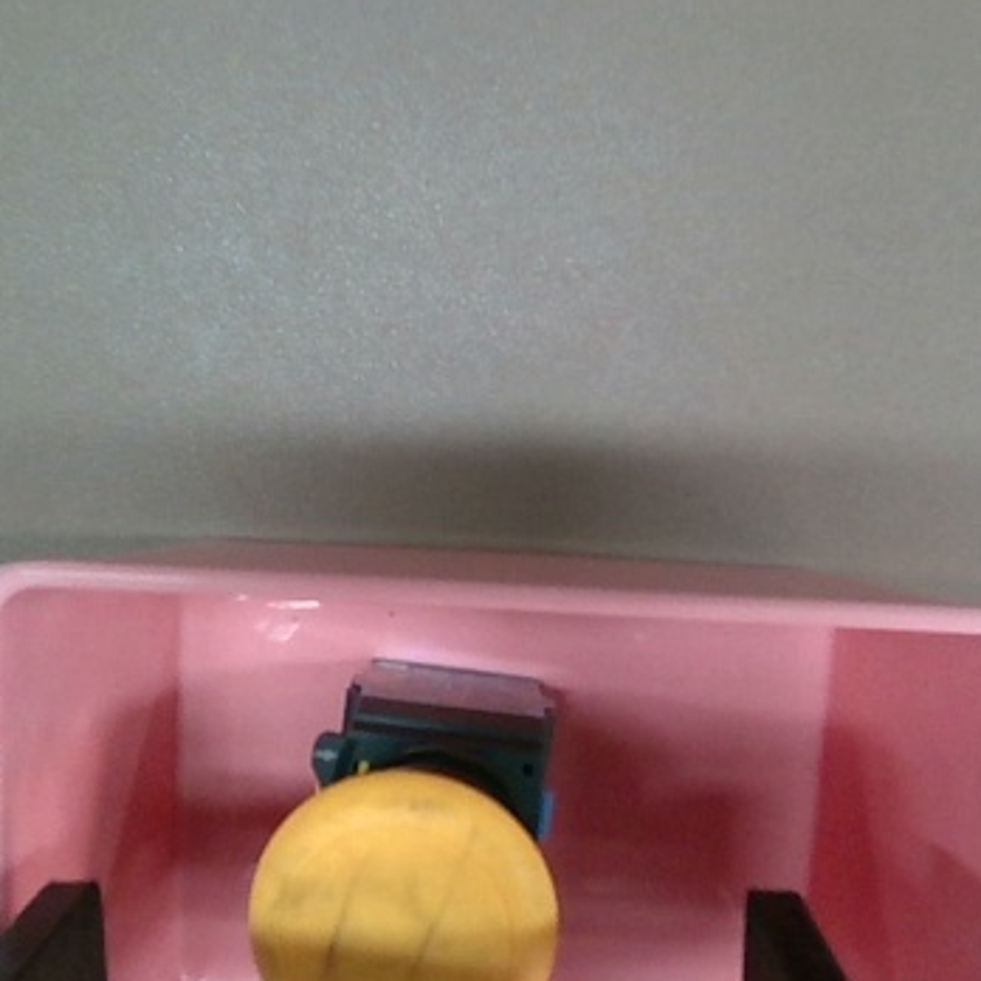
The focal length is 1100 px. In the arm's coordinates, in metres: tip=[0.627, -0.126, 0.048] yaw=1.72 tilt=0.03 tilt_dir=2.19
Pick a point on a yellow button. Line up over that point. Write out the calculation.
Yellow button: pixel (407, 928)
Where the gripper would land: (434, 917)
Offset right in the picture ~ -0.002 m
Offset up in the picture ~ 0.013 m
Picture right, in the arm's axes = (cos(yaw), sin(yaw)) = (cos(1.72), sin(1.72)) = (-0.149, 0.989)
Picture up, in the arm's axes = (-sin(yaw), cos(yaw)) = (-0.989, -0.149)
Move = offset right * picture right + offset up * picture up = -0.002 * (-0.149, 0.989) + 0.013 * (-0.989, -0.149) = (-0.013, -0.004) m
New position = tip + move = (0.627, -0.126) + (-0.013, -0.004) = (0.614, -0.130) m
Distance to move = sqrt((-0.013)**2 + (-0.004)**2) = 0.014 m
Lined up to begin with (within 0.02 m)? 0.014 < 0.02, so yes
